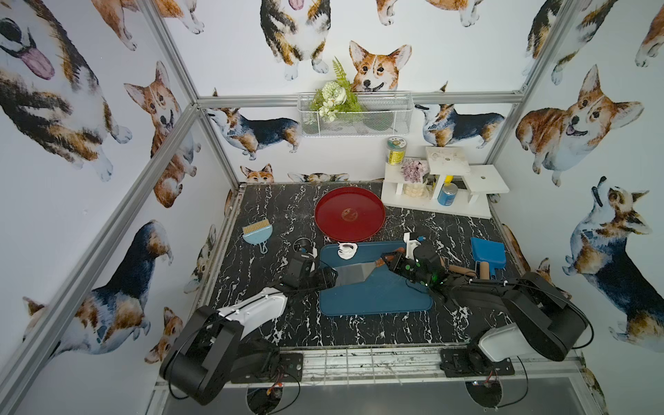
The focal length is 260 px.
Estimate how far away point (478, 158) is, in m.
1.162
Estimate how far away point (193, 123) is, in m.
0.894
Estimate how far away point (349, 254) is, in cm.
98.7
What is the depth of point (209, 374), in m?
0.411
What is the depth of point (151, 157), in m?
0.728
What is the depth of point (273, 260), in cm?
97.8
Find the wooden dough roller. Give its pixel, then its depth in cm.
(484, 266), 93.6 cm
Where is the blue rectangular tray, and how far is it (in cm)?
(383, 292), 89.5 cm
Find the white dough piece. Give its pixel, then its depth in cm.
(346, 250), 98.8 cm
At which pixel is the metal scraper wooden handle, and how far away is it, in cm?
(346, 275), 88.8 cm
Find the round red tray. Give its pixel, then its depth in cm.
(349, 213), 111.9 cm
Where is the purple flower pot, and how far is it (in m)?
(415, 172), 0.967 m
